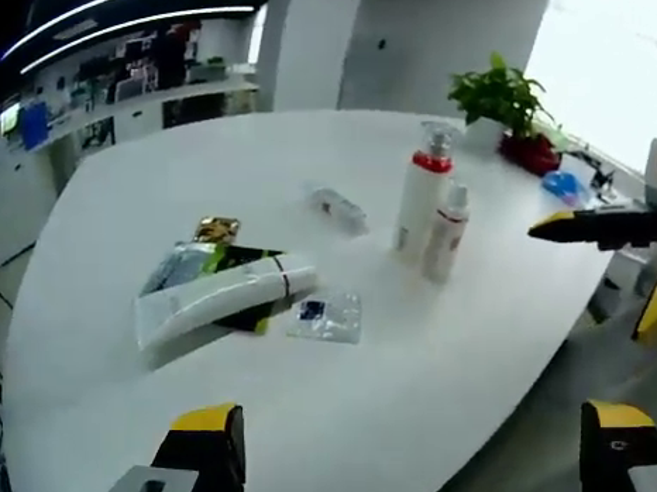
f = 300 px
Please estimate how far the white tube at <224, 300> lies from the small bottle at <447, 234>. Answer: 0.229 m
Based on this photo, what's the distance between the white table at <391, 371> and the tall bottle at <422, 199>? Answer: 0.180 m
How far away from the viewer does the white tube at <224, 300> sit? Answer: 0.256 m
